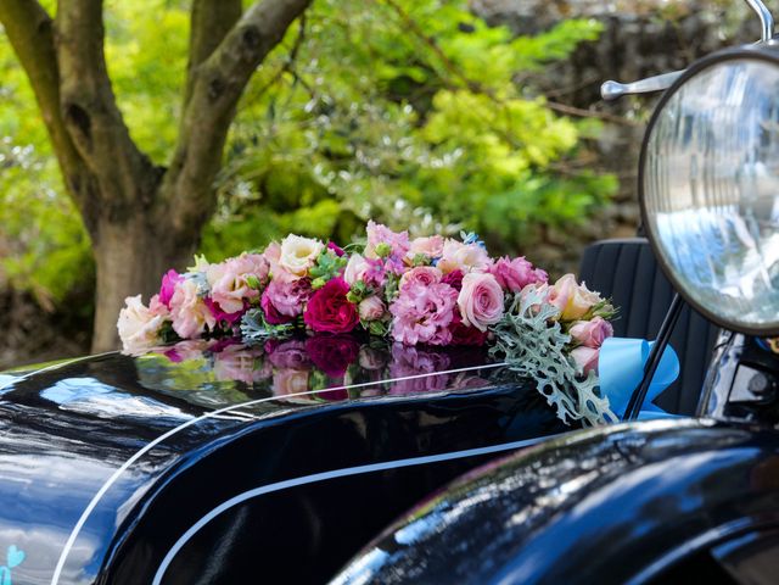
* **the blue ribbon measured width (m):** 0.12
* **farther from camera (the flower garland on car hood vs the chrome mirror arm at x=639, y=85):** flower garland on car hood
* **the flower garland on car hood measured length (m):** 0.65
